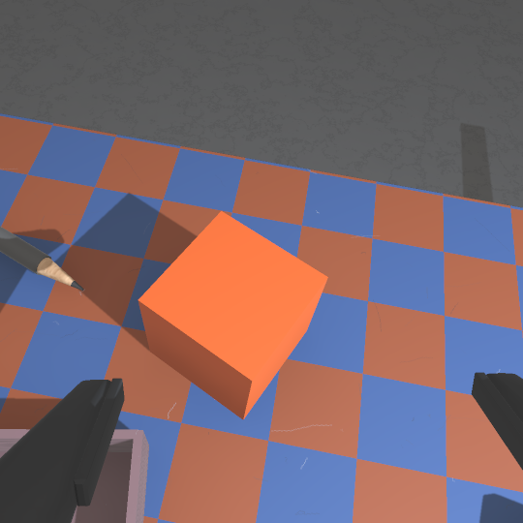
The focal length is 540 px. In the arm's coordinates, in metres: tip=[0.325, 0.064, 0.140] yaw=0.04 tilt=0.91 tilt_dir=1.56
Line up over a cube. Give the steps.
Cube: pixel (230, 312)
Spot straight below the gripper: (249, 489)
Gap right in the image ≈ -0.010 m
Gap up in the image ≈ 0.053 m
Image right, in the arm's axes = (cos(yaw), sin(yaw)) = (cos(0.04), sin(0.04)) = (0.999, 0.040)
Image up, in the arm's axes = (-sin(yaw), cos(yaw)) = (-0.040, 0.999)
Move = gap right * image right + gap up * image up = -0.010 * (0.999, 0.040) + 0.053 * (-0.040, 0.999) = (-0.012, 0.053) m
Goal = tip + move = (0.325, 0.064) + (-0.012, 0.053) = (0.313, 0.117) m
Distance to move = sqrt((-0.012)^2 + 0.053^2) = 0.054 m
Lined up before moving (within 0.02 m)? 0.054 >= 0.02, so no
